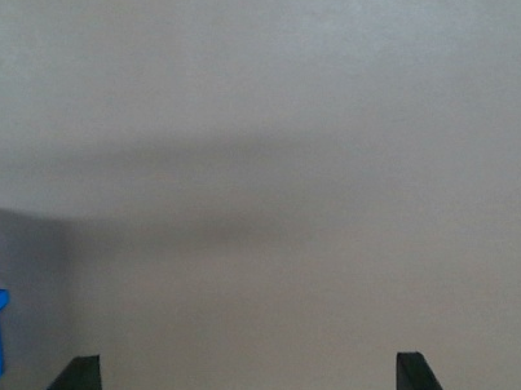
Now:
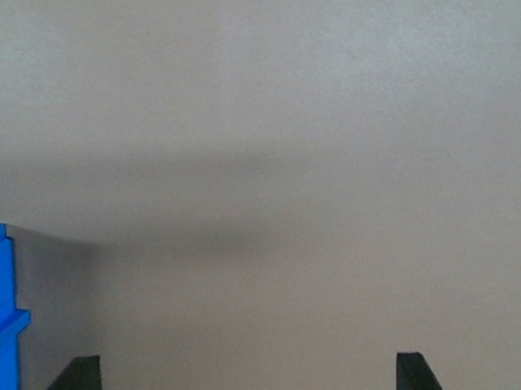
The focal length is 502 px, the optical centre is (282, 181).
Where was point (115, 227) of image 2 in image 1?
[87, 202]
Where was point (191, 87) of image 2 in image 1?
[156, 55]
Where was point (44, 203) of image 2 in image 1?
[14, 181]
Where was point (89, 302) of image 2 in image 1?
[67, 279]
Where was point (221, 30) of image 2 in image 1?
out of view
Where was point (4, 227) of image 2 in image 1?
out of view
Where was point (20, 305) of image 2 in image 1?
out of view
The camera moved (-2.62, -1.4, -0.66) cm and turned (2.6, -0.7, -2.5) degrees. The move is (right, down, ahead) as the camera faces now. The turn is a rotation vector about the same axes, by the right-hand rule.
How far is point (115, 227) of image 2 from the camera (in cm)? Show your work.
Same point in image 1: (87, 202)
Lens distortion: small
With the camera's turn undone = (87, 202) rotated by (-2.6, 0.7, 2.5) degrees = (92, 216)
Shift in x = 92 - 115 = -23 px
Pixels from centre = 92 - 282 = -190 px
Depth = (focal length * move right - pixels from centre * move ahead) / shift = (502 * (-2.62) - (-190) * (-0.66)) / (-23) = (-1315.24 - 125.4) / (-23) = -1440.64 / (-23) = 62.6 cm
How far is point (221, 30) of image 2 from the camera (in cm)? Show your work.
Same point in image 1: out of view, so can't triangulate
Estimated depth ~ 57.1 cm
